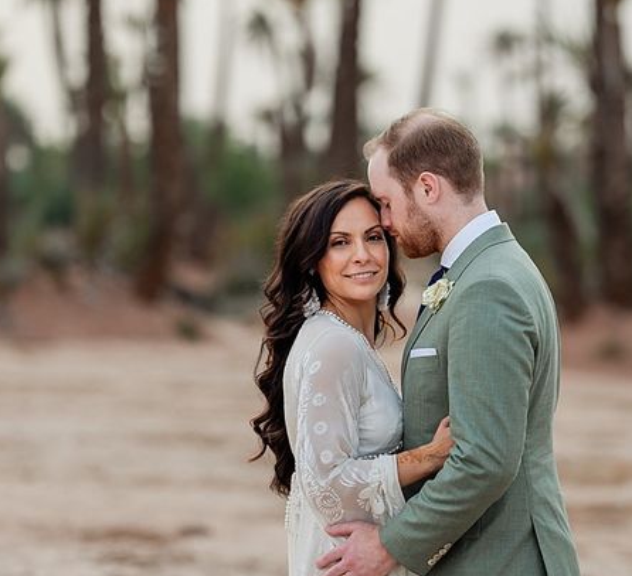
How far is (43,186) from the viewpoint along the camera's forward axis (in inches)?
2581

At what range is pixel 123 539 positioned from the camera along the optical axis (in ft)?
33.3

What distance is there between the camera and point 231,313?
98.2ft

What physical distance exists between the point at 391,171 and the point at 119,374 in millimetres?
17617

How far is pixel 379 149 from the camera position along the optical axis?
351 centimetres

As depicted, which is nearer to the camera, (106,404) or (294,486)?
(294,486)

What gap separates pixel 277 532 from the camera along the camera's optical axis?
34.3 feet

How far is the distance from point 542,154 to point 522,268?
71.8ft

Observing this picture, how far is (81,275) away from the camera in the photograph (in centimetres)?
2603

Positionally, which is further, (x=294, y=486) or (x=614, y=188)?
(x=614, y=188)

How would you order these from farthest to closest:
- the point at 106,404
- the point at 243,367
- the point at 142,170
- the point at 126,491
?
1. the point at 142,170
2. the point at 243,367
3. the point at 106,404
4. the point at 126,491

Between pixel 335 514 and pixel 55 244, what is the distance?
22.8m

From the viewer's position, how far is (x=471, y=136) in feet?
11.3

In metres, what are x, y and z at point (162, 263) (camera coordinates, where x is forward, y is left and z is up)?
(26.92, 2.44, 0.38)

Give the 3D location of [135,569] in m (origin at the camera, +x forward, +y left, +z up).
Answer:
(9.22, 0.98, -1.53)

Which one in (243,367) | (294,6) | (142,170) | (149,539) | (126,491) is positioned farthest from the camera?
(142,170)

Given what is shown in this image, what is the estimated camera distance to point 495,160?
66860mm

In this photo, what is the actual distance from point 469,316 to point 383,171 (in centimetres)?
37

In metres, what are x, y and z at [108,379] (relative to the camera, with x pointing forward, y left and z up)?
(20.09, 2.46, -1.09)

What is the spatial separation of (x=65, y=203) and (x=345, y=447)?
170 feet

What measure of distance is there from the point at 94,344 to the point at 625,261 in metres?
7.80

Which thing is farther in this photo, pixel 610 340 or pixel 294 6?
pixel 294 6

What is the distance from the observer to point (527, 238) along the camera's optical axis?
128ft
